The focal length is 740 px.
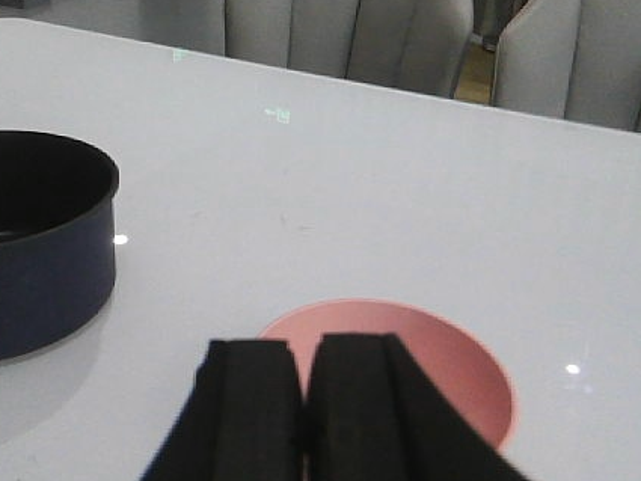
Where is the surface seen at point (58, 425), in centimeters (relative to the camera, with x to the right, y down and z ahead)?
(-14.2, 10.0, 40.6)

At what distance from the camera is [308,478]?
98 millimetres

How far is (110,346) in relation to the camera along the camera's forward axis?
467 millimetres

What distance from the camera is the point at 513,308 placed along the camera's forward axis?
21.30 inches

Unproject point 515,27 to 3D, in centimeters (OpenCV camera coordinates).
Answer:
(31.9, -34.9, 121.8)

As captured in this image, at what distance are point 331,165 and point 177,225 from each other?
19.1cm

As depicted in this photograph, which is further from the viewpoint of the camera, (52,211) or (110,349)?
(52,211)

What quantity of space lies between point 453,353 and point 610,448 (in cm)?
10.4

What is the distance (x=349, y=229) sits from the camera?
62.3 centimetres

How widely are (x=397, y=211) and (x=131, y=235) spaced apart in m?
0.230

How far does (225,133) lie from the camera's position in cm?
78.4

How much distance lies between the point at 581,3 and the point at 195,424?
129.0 centimetres

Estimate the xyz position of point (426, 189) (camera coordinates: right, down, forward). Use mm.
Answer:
(99, -48, 700)

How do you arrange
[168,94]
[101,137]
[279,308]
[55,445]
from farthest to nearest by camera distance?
[168,94], [101,137], [279,308], [55,445]

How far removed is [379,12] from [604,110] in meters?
0.442

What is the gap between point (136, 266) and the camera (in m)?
0.548

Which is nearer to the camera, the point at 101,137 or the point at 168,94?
the point at 101,137

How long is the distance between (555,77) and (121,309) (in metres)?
0.967

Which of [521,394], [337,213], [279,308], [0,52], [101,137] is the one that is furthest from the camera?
[0,52]

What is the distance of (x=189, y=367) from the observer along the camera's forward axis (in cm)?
45.6

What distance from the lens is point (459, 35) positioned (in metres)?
1.262

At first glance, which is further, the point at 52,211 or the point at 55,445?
the point at 52,211

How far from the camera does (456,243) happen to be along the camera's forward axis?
2.023ft
